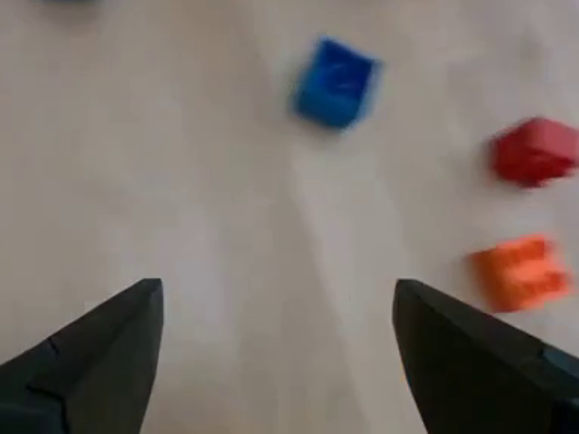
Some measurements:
> I'd like to know the width of the small blue block at (331, 99). Roughly is fine.
Approximately 3 cm.
